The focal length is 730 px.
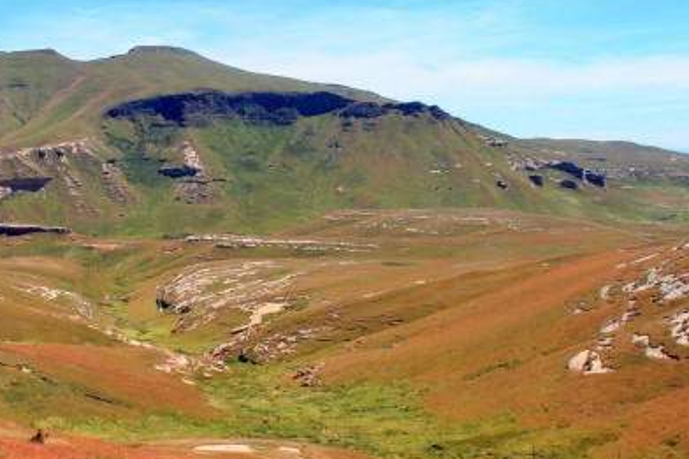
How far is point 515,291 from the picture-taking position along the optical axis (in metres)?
79.5

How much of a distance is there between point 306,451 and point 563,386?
66.1 feet

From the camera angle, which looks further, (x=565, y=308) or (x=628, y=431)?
(x=565, y=308)

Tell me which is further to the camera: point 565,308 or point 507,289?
point 507,289

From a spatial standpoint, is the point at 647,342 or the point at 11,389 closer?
the point at 11,389

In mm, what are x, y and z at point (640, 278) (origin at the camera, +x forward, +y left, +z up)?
(66372, -23808, -4427)

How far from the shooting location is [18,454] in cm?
1914

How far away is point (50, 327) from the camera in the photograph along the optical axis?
235 ft

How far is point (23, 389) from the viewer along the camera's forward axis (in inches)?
1703

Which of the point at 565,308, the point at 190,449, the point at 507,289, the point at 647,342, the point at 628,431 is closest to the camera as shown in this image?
the point at 190,449

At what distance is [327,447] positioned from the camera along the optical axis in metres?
43.3

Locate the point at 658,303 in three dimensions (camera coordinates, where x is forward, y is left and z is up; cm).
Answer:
(5842, -2219, -569)

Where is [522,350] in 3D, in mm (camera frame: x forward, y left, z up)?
(60416, -13480, -9740)

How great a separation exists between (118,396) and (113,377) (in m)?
4.28

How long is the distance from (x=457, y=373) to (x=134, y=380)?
1020 inches

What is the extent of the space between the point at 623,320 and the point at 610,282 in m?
11.4

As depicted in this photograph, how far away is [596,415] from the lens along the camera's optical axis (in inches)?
1803

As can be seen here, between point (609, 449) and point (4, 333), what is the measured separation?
167 ft

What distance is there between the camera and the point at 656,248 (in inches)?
3255

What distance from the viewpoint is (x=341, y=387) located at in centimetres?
6604

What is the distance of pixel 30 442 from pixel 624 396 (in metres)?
35.9

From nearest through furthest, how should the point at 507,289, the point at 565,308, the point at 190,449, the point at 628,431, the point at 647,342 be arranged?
the point at 190,449
the point at 628,431
the point at 647,342
the point at 565,308
the point at 507,289

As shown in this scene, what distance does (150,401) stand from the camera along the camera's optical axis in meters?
51.0
